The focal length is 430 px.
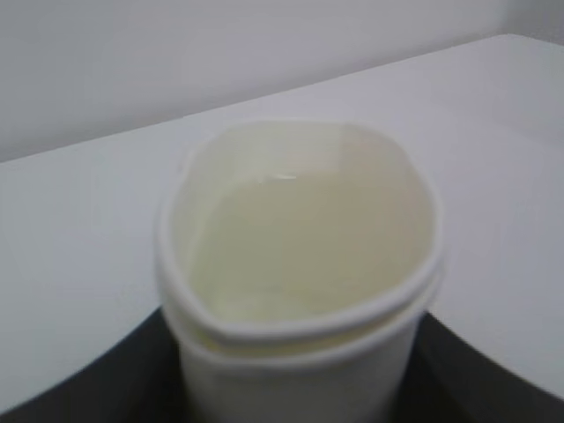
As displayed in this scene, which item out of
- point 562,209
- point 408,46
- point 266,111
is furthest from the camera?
point 408,46

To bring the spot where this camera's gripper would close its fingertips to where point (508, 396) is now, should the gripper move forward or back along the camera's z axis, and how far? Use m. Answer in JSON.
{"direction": "back", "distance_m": 0.053}

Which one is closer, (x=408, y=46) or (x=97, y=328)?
(x=97, y=328)

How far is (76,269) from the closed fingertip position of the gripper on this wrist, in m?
0.156

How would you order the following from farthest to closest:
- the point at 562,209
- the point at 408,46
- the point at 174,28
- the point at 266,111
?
the point at 408,46 → the point at 266,111 → the point at 174,28 → the point at 562,209

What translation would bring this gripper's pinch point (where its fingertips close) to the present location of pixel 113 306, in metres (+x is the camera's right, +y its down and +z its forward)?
(-0.084, 0.021, 0.090)

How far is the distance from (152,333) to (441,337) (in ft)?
0.194

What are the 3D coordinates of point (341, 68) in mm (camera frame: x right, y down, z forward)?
(68, -148, 498)

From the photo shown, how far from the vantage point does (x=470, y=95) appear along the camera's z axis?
0.468 metres

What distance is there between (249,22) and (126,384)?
370mm

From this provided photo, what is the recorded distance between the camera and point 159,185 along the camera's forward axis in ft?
0.993

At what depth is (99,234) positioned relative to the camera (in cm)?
25.5

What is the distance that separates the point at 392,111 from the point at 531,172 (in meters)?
0.140

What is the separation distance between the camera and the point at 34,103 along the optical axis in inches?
12.46

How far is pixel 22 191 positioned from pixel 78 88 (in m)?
0.089

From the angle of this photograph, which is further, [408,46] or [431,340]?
[408,46]

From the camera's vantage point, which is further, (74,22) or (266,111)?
(266,111)

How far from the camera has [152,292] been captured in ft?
0.722

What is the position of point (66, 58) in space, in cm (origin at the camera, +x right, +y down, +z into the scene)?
(-15.4, -9.9, 31.3)

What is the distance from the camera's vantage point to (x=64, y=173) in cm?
31.3

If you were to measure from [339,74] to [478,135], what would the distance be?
180 millimetres

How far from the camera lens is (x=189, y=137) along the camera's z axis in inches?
14.48

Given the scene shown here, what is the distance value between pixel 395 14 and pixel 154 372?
519mm

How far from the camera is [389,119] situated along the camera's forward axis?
1.343 ft

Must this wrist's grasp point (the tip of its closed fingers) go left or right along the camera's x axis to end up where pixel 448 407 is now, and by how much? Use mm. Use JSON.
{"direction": "right", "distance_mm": 24}

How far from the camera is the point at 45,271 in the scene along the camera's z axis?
228 millimetres

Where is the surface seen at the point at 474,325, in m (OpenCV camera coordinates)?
(0.091, 0.061, 0.206)
